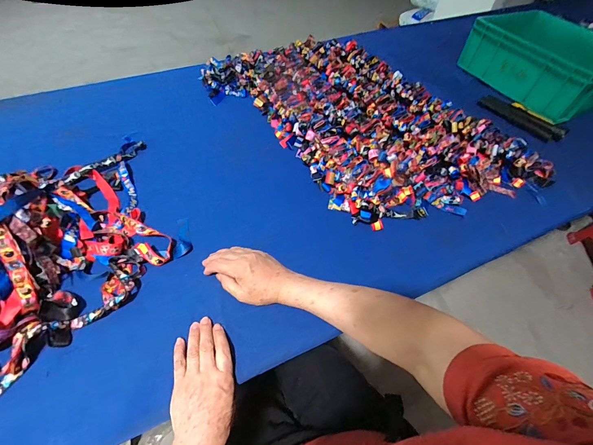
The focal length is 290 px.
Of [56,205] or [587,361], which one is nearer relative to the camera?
[56,205]

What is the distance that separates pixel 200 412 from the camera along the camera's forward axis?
1.238 feet

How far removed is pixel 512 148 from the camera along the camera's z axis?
698mm

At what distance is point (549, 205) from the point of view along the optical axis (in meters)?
0.651

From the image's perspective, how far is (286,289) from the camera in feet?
1.496

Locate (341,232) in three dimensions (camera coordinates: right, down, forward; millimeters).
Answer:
(94, 21, 600)

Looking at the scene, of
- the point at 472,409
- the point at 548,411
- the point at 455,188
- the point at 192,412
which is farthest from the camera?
the point at 455,188

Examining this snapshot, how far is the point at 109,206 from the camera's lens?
1.955ft

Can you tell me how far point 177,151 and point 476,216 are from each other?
2.415 feet

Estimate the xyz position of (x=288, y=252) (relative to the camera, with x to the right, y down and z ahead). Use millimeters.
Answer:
(-17, 62, 609)

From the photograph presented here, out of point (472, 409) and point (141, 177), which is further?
point (141, 177)

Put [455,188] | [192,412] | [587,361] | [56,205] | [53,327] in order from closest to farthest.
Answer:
[192,412], [53,327], [56,205], [455,188], [587,361]

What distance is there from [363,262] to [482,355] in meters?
0.301

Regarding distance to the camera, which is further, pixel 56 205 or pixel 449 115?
pixel 449 115

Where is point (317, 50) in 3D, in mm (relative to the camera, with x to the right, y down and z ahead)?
(72, -594, 1003)

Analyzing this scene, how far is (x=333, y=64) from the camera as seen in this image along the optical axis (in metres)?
0.950

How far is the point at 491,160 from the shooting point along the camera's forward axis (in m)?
0.698

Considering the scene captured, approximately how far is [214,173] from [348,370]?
0.541 metres

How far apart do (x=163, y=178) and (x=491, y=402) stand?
2.320 ft

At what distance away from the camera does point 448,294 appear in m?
1.294

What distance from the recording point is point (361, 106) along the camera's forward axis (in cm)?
80.4

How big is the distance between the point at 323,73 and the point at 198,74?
1.293ft

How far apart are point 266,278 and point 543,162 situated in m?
0.676
